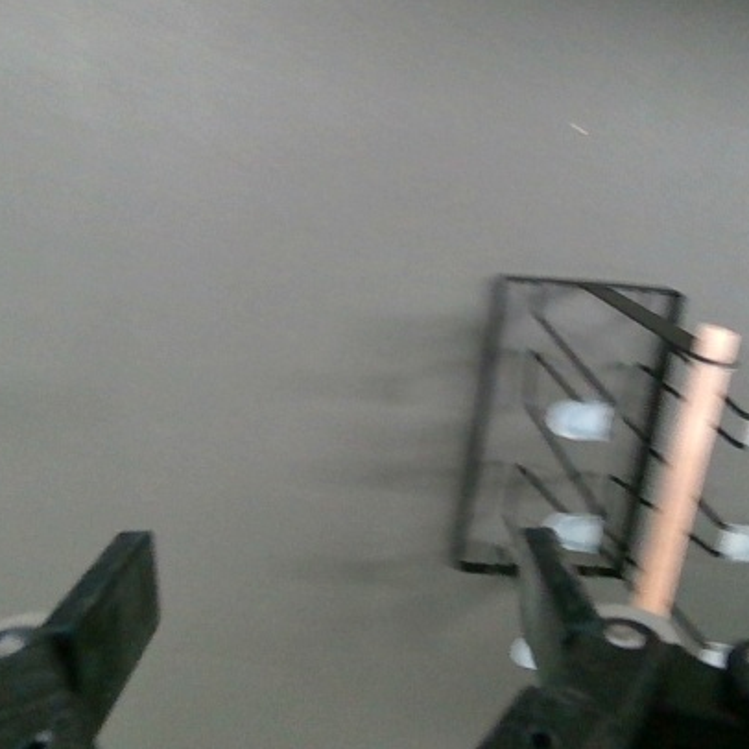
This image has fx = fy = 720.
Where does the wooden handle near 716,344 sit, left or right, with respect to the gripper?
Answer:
right
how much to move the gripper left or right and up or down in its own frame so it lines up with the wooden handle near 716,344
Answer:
16.8 cm right, then 3.3 cm up
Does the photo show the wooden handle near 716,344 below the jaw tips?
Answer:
no
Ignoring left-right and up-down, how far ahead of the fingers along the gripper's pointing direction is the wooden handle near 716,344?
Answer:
~17.8 cm
